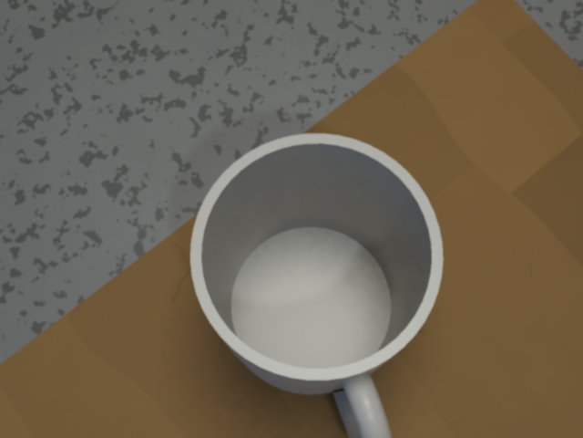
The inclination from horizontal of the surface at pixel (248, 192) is 89°.
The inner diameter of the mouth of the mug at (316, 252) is 7.3 centimeters.
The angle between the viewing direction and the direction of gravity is 15°.
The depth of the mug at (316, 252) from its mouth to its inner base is 10.2 centimeters.
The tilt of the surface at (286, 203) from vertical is 1°.
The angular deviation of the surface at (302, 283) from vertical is 90°.
